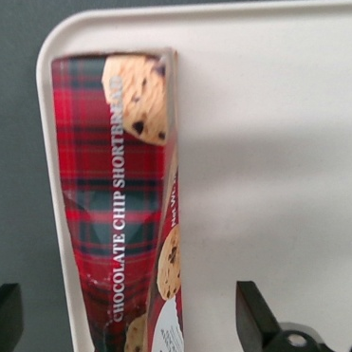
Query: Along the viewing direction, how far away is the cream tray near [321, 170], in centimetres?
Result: 22.0cm
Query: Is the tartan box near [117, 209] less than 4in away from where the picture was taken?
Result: no
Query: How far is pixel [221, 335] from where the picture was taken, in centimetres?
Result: 25.2cm
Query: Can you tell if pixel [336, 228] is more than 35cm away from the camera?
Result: no
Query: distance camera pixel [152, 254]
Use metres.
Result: 0.147m
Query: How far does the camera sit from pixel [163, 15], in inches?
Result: 7.5in
